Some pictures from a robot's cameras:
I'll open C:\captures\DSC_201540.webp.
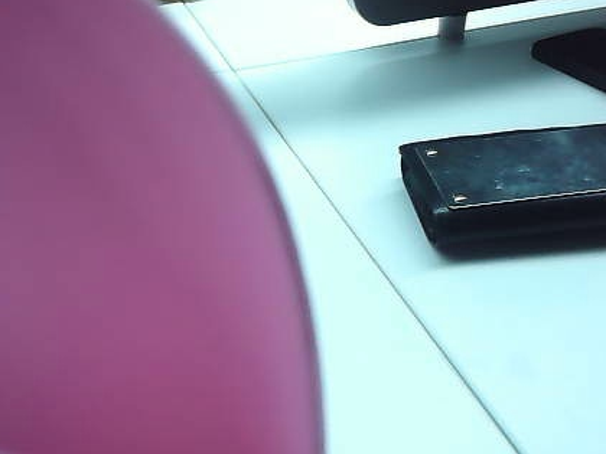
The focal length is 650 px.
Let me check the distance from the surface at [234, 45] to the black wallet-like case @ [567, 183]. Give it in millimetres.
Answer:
339 mm
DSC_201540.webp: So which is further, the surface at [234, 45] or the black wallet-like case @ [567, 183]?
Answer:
the surface at [234, 45]
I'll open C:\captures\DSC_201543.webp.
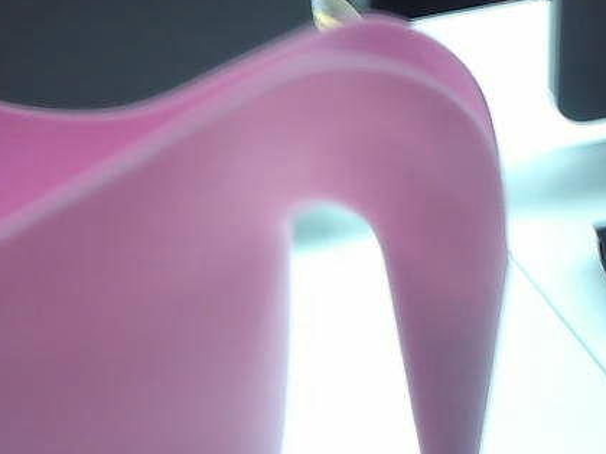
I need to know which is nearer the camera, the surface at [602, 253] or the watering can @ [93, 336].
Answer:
the watering can @ [93, 336]
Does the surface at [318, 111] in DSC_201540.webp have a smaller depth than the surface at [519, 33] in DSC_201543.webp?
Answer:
yep
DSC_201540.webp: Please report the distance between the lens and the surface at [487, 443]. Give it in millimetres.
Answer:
252 mm
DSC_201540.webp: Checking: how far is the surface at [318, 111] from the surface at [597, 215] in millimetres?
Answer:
209 mm
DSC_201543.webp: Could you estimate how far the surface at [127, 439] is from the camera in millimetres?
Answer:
182 mm
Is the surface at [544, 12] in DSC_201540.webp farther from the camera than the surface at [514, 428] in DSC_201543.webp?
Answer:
yep
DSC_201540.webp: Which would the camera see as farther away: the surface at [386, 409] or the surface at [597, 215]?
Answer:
the surface at [597, 215]
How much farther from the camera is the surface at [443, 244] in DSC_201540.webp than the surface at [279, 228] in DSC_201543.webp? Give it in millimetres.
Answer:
179 mm
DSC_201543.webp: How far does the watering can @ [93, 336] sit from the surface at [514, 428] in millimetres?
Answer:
229 mm
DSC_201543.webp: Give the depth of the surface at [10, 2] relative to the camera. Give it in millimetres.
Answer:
486 mm
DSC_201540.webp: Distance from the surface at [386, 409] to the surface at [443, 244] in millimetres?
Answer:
113 mm
